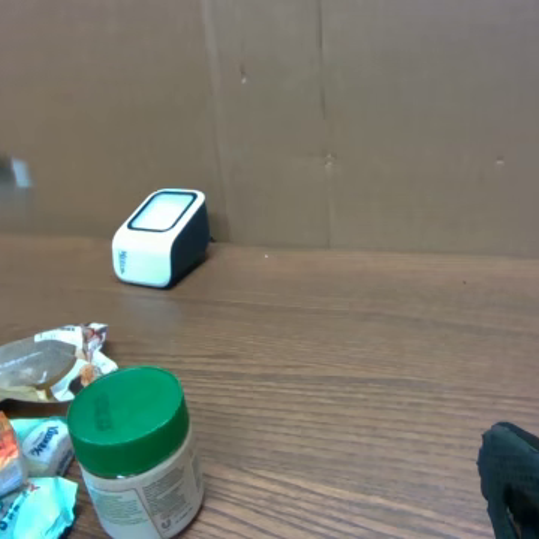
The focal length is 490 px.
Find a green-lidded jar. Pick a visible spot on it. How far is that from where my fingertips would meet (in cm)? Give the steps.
Where the fingertips would meet: at (247, 445), depth: about 9.5 cm
Green-lidded jar: at (128, 416), depth: about 26.4 cm
Ahead = object depth - fingertip depth = 26.4 - 9.5 = 16.9 cm
Right of the fingertips: about -6.5 cm
Down from the fingertips: about 4.6 cm
Distance = sqrt(ahead^2 + right^2 + down^2) = sqrt(16.9^2 + (-6.5)^2 + 4.6^2) = 18.7 cm
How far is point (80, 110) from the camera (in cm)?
72.0
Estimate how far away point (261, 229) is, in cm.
68.3
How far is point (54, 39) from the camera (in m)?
0.685
